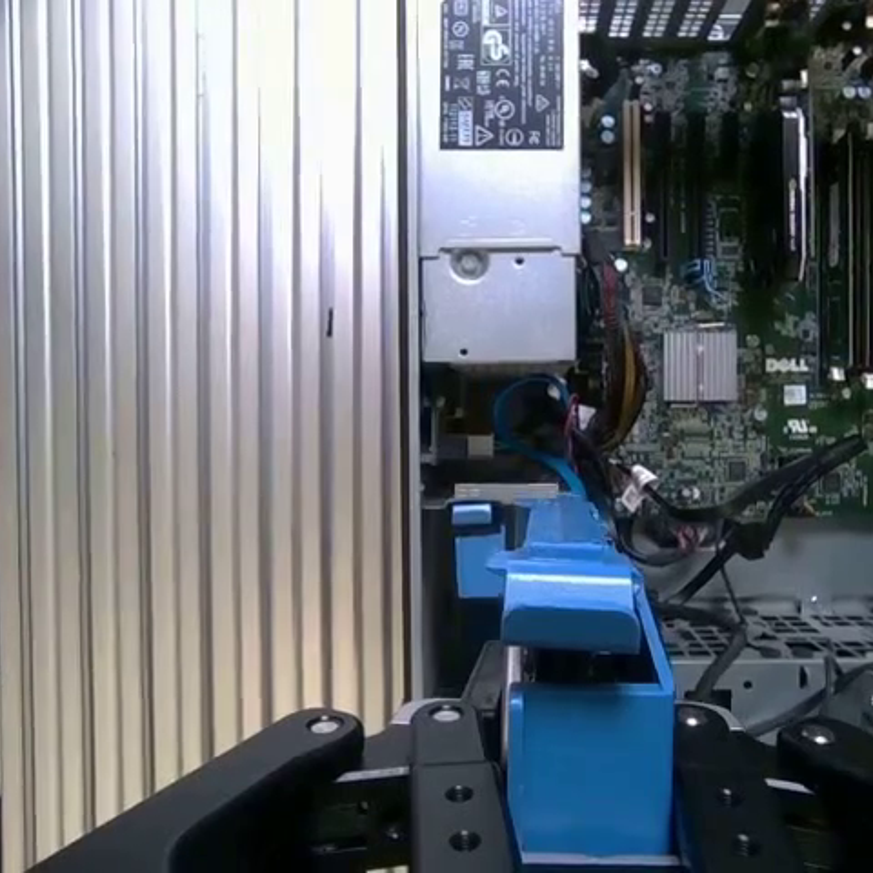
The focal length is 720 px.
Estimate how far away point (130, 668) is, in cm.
45.5
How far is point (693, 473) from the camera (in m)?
0.43
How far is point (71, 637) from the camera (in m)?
0.46
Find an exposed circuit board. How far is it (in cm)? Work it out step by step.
Location: (782, 328)
Edges: (831, 49), (835, 513)
Size in the image = √((835 - 831)² + (513 - 49)²) = 464 px
Real size ≈ 27.5 cm
Distance from the camera = focal length × real size / size in the image = 720 × 27.5 / 464 = 42.7 cm
